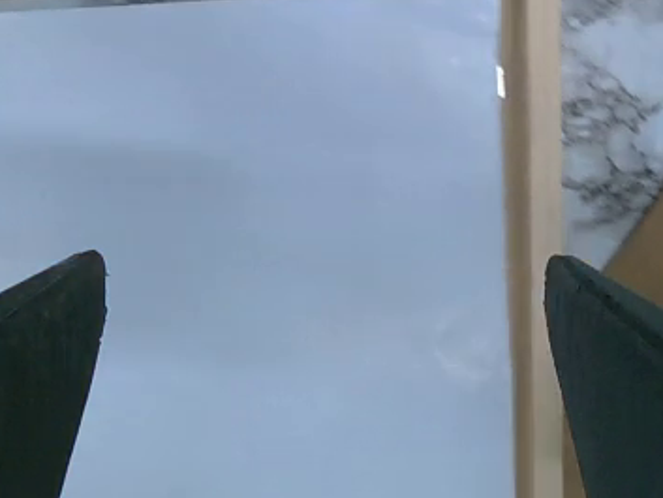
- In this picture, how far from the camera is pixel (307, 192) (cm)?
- 29.4 centimetres
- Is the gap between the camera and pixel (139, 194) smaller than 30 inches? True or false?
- True
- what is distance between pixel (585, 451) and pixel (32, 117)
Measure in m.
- 0.218 metres
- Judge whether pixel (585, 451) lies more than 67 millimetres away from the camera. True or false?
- True
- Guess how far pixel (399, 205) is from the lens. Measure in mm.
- 305 millimetres
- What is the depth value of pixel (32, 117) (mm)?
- 262 millimetres
